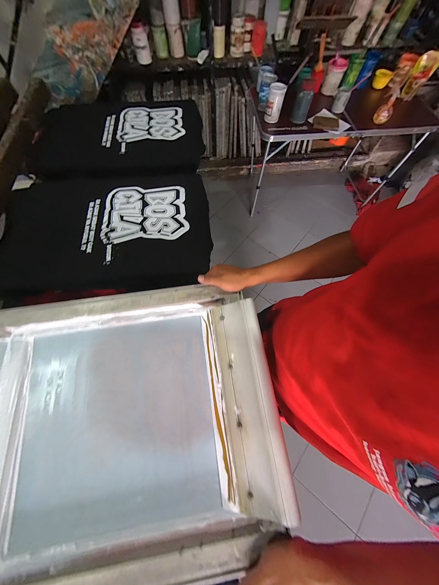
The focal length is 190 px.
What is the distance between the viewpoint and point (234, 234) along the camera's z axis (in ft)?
5.728

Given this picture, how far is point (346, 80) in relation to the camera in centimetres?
128.4

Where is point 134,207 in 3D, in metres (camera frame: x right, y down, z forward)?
(-0.284, -0.283, 0.621)

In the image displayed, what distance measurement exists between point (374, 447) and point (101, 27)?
1974mm

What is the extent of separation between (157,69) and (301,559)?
7.547 feet

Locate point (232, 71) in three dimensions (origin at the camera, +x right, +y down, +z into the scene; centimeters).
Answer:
(10.0, -165.7, 139.5)

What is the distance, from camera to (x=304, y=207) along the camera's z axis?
6.104 ft

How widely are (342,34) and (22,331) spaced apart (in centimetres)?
247.1

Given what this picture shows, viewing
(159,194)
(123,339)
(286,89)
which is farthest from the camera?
(286,89)

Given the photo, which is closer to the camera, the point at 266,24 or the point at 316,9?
the point at 316,9

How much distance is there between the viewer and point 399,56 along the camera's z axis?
5.037ft

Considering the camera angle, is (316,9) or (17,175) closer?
(17,175)

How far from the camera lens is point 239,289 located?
15.81 inches

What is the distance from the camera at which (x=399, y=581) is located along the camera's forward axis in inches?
9.53

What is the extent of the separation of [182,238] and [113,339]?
34.4 centimetres

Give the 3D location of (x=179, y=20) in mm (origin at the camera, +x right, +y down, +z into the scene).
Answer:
(-251, -1703, 1164)

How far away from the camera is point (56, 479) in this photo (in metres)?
0.327

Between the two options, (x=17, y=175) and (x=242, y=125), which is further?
(x=242, y=125)

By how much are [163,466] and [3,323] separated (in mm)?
439

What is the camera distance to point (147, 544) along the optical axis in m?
0.301

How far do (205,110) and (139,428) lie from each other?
2116mm

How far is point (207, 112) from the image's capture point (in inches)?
60.67

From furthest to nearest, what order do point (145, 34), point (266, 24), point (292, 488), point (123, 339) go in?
point (266, 24), point (145, 34), point (123, 339), point (292, 488)
